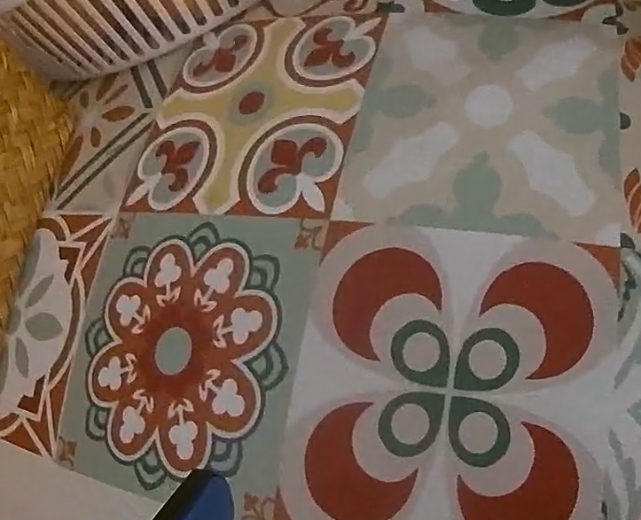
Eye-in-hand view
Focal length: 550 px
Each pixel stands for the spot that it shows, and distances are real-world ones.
[request] how far point 244,225 from point 401,112
Answer in a sentence.
[reply] The segment joining point 244,225 and point 401,112 has a length of 68 mm.
[request] camera to point 515,5 distance pls
Answer in a sentence.
[reply] Seen from the camera, point 515,5 lies at a depth of 197 mm.
[request] What's the distance to point 582,224 from the camera position? Tell me briefly.
[reply] The camera is separated from point 582,224 by 152 mm.
[request] What's the camera depth reading for point 2,454? Tell me briefly.
[reply] Point 2,454 sits 189 mm from the camera.
[request] Please estimate how far point 582,224 lies from point 515,5. Tell me briefly.
[reply] distance from point 582,224 to point 515,5 is roughly 105 mm
[request] How far apart are point 299,151 and point 2,454 in real space, point to point? Tell me briefly.
[reply] distance from point 299,151 to point 2,454 is roughly 170 mm
[request] Estimate depth: point 244,225. Answer in a sentence.
[reply] Seen from the camera, point 244,225 lies at a depth of 189 mm.
